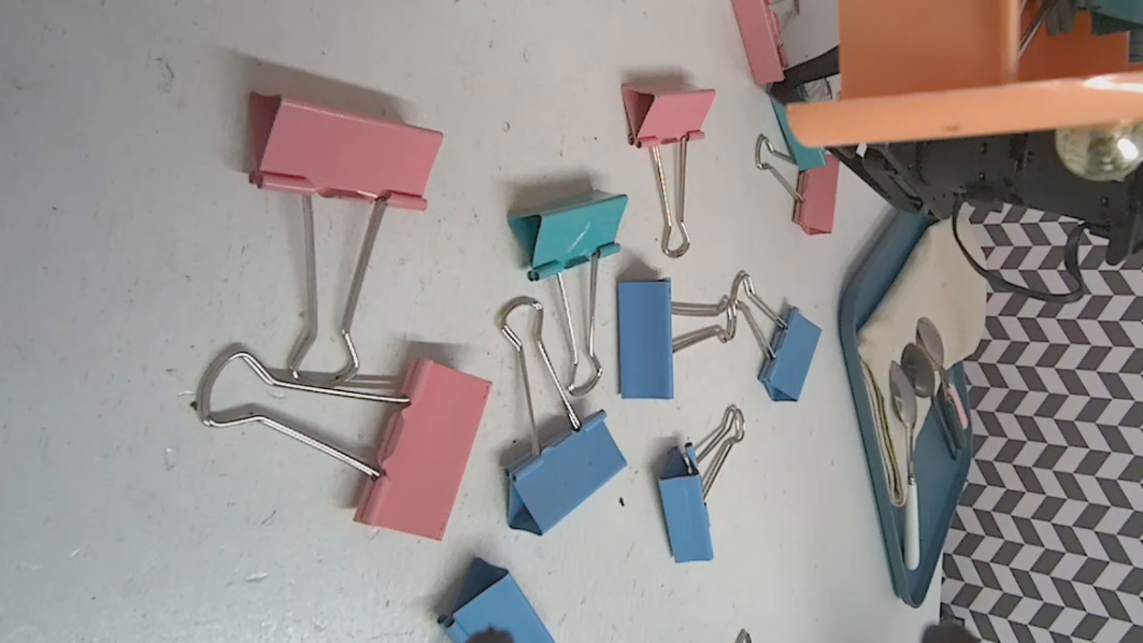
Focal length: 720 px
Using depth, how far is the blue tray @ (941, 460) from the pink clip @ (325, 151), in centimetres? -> 67.5 cm.
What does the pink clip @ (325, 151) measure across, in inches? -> 1.0 in.
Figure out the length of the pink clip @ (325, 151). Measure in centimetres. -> 5.3 cm.
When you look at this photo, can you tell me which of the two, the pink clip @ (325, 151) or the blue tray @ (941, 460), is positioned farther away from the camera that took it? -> The blue tray.
